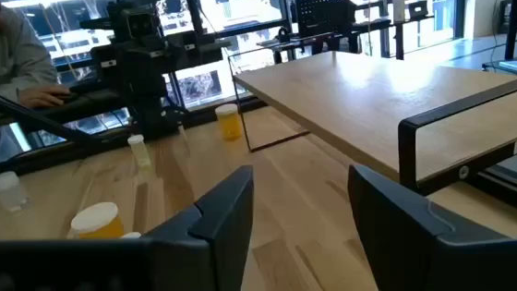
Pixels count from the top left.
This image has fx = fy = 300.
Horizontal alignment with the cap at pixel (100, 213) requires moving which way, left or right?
left

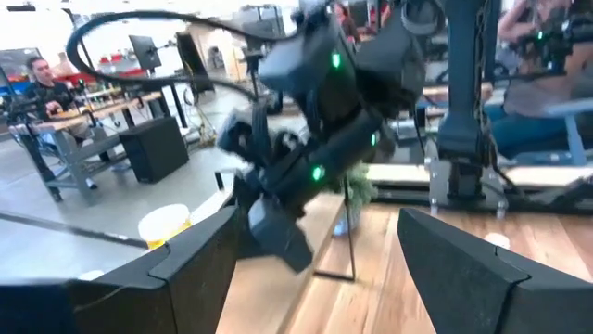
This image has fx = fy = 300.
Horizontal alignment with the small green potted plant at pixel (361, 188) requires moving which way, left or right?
right

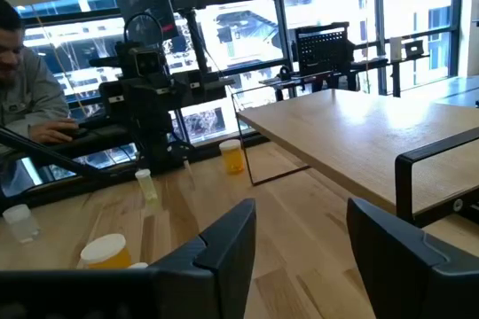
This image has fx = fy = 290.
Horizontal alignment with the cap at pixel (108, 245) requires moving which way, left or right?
left

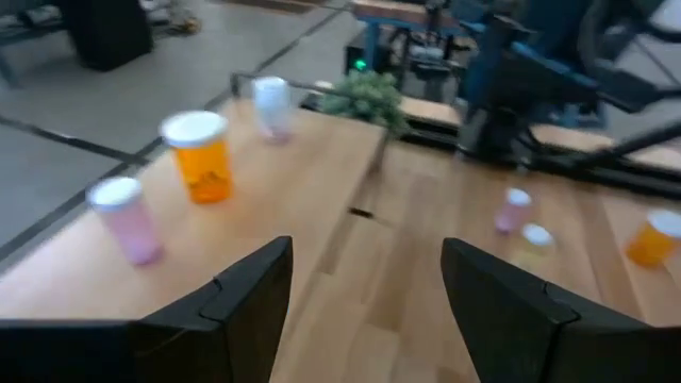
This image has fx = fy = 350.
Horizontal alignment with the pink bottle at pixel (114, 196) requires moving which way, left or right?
left

